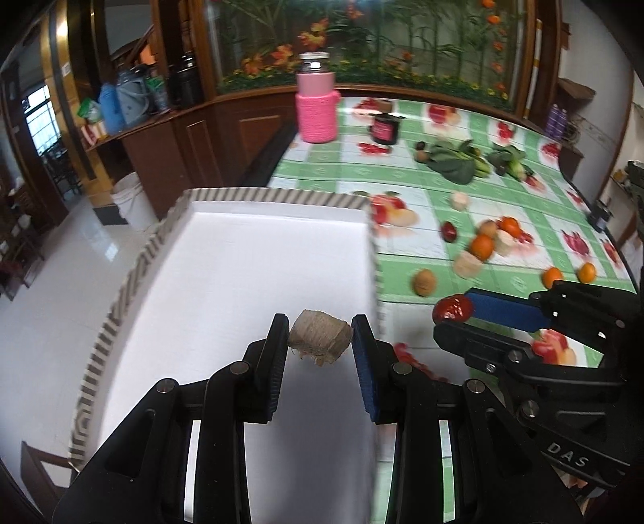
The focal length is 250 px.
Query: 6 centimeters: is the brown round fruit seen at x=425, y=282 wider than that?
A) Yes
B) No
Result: B) No
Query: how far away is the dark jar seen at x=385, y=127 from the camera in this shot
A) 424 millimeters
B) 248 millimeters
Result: A) 424 millimeters
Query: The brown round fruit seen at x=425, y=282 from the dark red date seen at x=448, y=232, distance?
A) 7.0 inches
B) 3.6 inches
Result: B) 3.6 inches
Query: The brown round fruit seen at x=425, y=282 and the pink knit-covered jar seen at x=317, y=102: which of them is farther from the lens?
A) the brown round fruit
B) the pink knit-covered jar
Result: B) the pink knit-covered jar
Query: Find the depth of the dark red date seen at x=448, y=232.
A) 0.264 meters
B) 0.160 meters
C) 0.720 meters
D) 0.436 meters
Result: A) 0.264 meters
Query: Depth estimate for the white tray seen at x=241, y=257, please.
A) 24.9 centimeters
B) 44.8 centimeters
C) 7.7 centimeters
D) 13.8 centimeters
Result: A) 24.9 centimeters
